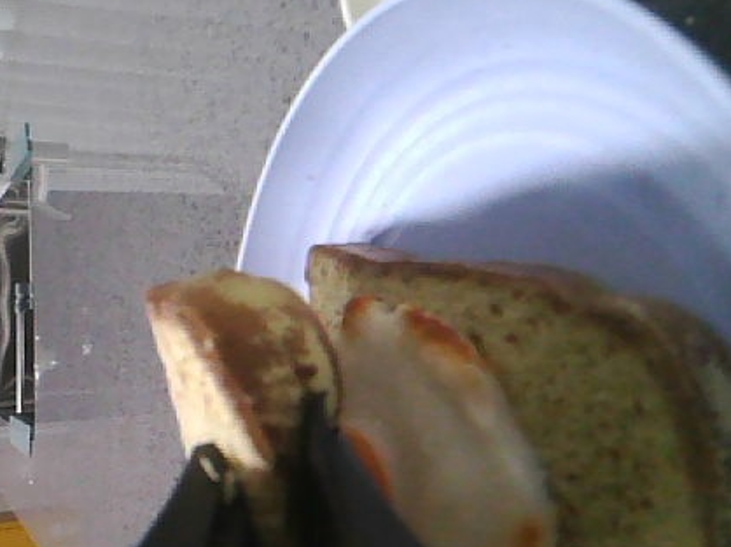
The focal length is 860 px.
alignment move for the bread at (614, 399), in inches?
2.2 inches right and 0.1 inches up

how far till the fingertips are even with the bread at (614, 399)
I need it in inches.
1.1 inches

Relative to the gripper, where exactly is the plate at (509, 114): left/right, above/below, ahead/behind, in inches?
2.1 inches right, 1.4 inches up and 3.7 inches forward

